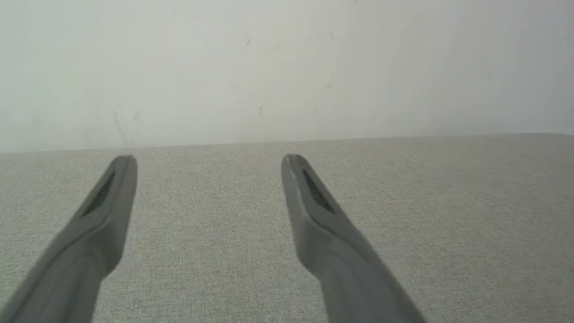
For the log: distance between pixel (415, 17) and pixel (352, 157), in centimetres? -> 33.0 centimetres
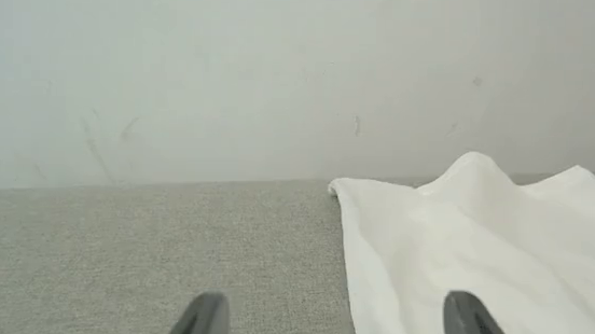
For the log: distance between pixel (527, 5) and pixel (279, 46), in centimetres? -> 24.9 centimetres
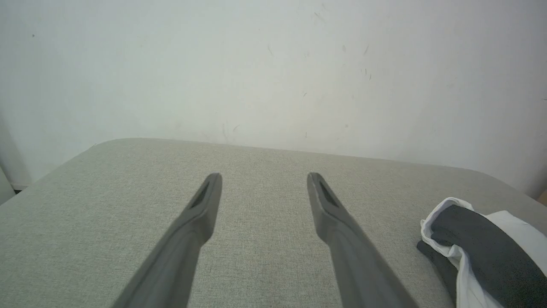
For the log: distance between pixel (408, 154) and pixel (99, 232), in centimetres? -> 84.6 centimetres
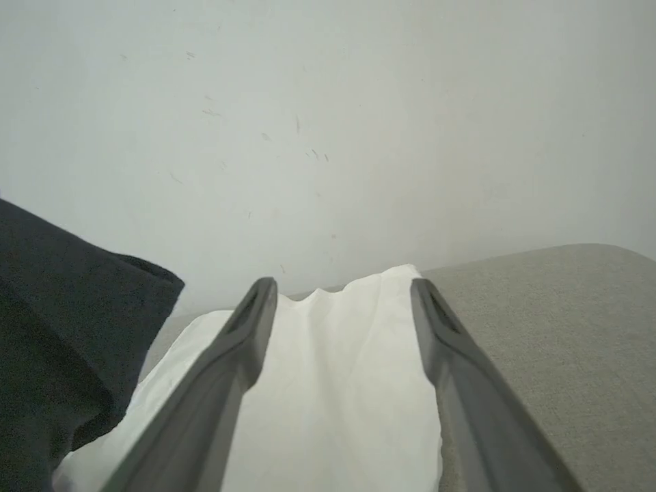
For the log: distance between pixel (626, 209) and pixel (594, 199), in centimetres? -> 6.7 centimetres
